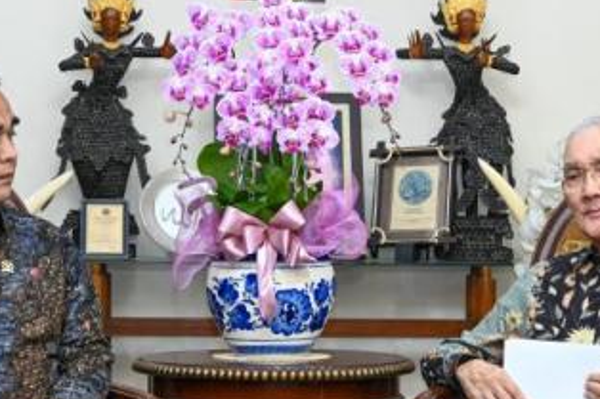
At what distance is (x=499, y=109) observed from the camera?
4.76 metres

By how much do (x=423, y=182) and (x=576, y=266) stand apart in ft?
4.47

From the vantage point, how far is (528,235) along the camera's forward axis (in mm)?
4550

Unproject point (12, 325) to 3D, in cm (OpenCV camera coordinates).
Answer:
(-55, 24, 322)

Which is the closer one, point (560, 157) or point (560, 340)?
point (560, 340)

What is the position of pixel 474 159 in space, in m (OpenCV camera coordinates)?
(0.49, -0.11, 4.70)

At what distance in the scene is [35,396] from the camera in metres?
3.23

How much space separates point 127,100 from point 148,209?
1.20 feet

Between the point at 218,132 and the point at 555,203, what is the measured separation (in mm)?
1250

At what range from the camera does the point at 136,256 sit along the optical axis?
15.7ft

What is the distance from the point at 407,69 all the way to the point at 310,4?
34cm

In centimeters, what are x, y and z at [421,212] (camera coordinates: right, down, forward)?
(34, 4, 468)

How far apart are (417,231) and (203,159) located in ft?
3.48

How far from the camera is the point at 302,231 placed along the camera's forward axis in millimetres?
3764

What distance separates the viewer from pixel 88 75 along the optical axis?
16.2 ft

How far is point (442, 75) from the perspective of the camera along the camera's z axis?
16.1 feet

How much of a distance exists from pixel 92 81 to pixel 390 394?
59.3 inches

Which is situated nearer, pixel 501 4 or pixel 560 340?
pixel 560 340

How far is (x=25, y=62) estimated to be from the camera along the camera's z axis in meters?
4.92

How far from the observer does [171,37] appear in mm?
4883

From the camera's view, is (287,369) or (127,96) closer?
(287,369)
